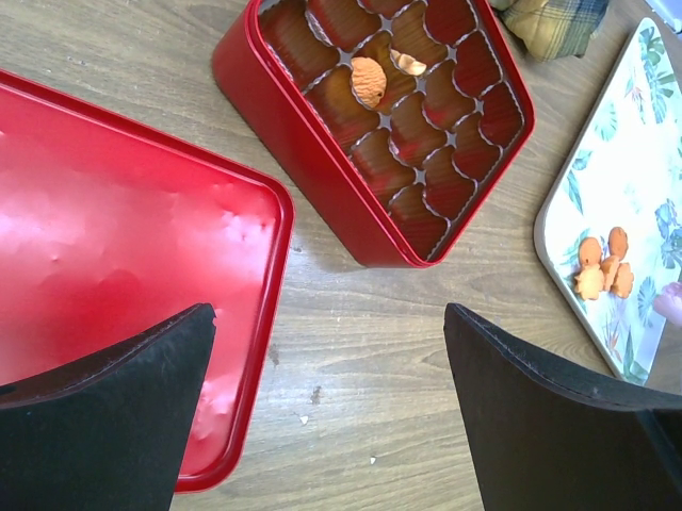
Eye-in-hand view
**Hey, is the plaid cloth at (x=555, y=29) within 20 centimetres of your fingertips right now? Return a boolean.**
false

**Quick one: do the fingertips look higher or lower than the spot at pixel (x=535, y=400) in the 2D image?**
higher

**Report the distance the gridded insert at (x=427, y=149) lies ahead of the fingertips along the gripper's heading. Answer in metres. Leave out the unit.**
0.173

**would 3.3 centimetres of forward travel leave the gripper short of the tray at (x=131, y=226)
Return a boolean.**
true

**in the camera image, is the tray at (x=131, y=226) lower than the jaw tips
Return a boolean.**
false

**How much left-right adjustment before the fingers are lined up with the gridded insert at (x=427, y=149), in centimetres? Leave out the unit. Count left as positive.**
-6.7

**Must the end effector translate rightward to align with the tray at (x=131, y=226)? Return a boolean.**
false

